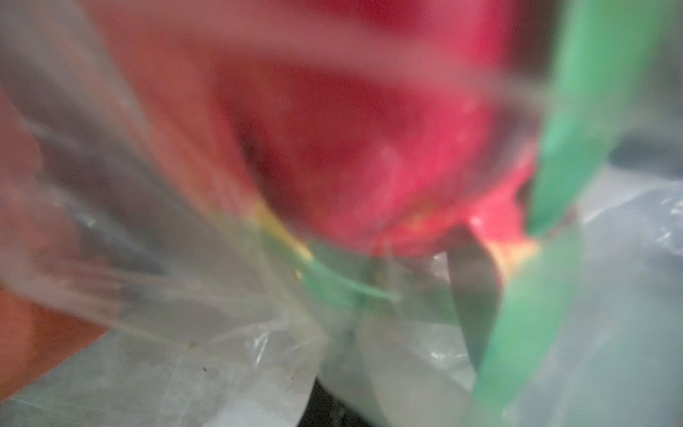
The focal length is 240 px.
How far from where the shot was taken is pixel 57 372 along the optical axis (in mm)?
137

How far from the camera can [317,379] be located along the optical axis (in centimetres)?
7.0

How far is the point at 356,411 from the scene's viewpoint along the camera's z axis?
0.193 feet

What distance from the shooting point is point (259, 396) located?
0.124m

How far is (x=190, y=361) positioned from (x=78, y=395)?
0.077 meters

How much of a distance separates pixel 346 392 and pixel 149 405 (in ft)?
0.449

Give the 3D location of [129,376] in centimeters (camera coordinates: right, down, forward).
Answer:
(-11.7, 8.6, 13.2)

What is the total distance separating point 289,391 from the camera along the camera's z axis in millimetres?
121

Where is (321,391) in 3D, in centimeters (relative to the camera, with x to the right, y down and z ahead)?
(-0.5, 4.6, 6.5)

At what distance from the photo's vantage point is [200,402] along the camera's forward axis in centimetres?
12.9

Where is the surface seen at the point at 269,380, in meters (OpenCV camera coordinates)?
(-0.036, 0.081, 0.122)

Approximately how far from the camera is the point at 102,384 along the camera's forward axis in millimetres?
135

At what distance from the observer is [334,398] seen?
6.3 cm

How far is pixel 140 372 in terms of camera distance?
0.131 metres
